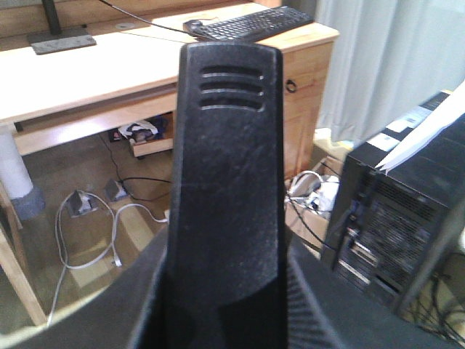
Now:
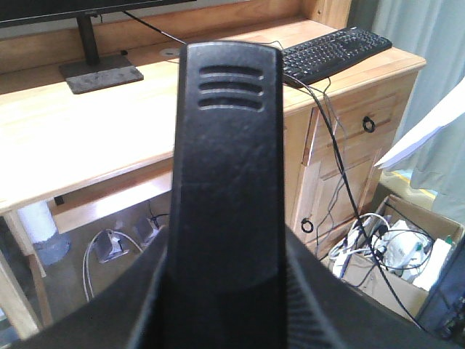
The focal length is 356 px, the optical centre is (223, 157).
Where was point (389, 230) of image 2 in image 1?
[321, 184]
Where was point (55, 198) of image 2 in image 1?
[15, 124]
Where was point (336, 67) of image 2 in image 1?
[259, 36]
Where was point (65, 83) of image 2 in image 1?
[30, 47]
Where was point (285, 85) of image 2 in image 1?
hidden
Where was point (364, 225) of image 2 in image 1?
[302, 180]
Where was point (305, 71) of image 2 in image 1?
[230, 38]
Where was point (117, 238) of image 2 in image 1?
[87, 198]
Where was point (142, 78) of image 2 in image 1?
[95, 44]
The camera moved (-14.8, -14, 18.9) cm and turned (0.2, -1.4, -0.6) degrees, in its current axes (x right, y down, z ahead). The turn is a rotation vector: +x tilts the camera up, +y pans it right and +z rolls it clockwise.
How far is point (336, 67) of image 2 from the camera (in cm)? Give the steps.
In image 1: (259, 36)
Lens distortion: small
With the camera's turn undone = (259, 36) rotated by (-0.2, 1.4, 0.6) degrees = (269, 37)
Parallax in x = 269 - 336 = -67 px
Pixels from centre = 269 - 223 = 46 px
Depth = (focal length · move right - pixels from centre · move ahead) / parallax = (356 · (-14.8) - 46 · 18.9) / (-67) = (-5268.8 - 869.4) / (-67) = -6138.2 / (-67) = 91.6 cm
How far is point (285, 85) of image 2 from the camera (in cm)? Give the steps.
In image 1: hidden, so can't triangulate
Depth ≈ 87.2 cm
